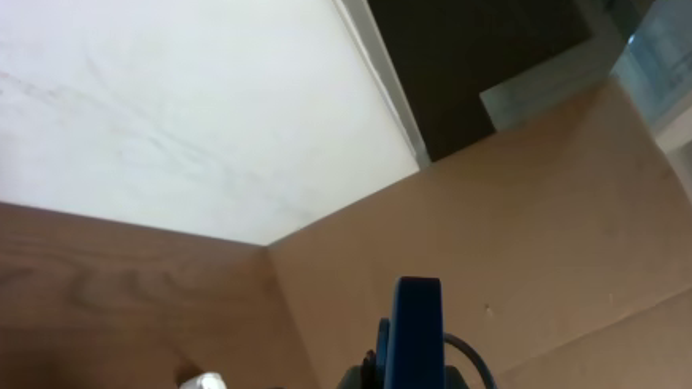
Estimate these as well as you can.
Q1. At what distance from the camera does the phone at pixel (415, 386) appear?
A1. 73 millimetres

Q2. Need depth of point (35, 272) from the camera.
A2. 506 millimetres

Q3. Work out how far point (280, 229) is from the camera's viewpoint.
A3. 1005 millimetres

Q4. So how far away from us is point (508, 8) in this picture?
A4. 848 millimetres

